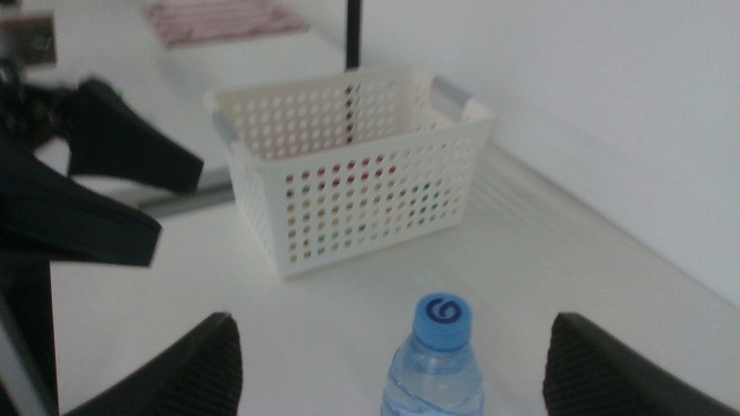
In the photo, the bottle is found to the right of the gripper.
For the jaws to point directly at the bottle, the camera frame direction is down.
